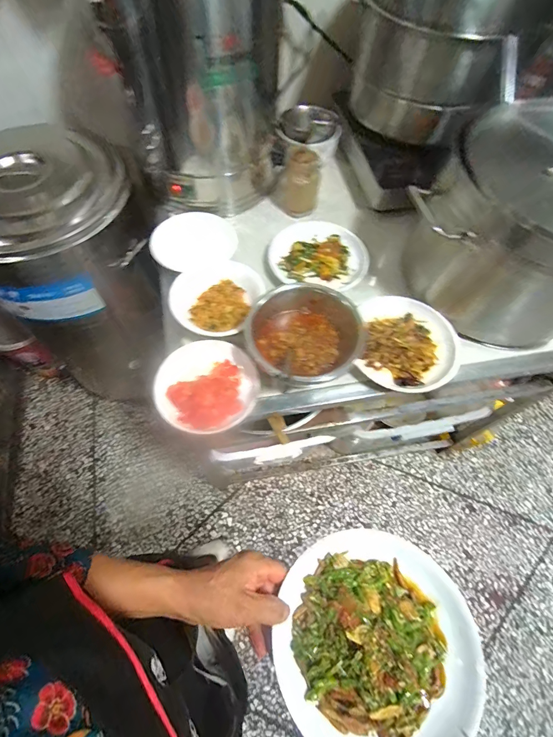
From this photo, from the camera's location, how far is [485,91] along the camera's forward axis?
663 mm

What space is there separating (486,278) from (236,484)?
3.198 feet

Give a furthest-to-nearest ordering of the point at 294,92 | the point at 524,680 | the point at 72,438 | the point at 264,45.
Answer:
the point at 72,438 → the point at 524,680 → the point at 294,92 → the point at 264,45

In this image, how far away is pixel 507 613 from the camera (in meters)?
1.02

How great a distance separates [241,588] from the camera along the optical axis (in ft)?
1.09

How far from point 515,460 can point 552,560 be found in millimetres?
309

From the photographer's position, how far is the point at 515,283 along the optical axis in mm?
579

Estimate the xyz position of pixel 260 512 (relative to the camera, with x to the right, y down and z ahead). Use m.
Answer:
(-0.057, 0.506, 1.190)

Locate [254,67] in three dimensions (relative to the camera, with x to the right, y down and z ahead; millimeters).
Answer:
(-42, -545, 651)

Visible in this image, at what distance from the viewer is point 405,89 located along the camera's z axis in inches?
28.46

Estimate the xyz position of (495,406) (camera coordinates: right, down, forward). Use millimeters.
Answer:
(589, 106, 958)

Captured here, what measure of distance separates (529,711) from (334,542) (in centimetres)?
106.7

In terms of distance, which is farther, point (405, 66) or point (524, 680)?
point (524, 680)

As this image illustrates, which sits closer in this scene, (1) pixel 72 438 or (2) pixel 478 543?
(2) pixel 478 543

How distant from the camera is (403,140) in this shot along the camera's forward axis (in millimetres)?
784

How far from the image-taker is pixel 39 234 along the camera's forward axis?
659mm

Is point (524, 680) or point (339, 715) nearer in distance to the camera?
point (339, 715)

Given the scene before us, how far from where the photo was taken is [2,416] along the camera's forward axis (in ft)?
4.43

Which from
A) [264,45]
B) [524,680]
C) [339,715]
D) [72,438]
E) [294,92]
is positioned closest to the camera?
[339,715]

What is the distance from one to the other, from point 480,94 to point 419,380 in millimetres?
538

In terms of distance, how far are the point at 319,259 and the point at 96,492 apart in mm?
1065

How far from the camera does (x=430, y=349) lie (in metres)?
0.64

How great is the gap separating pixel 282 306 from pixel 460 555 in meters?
1.04
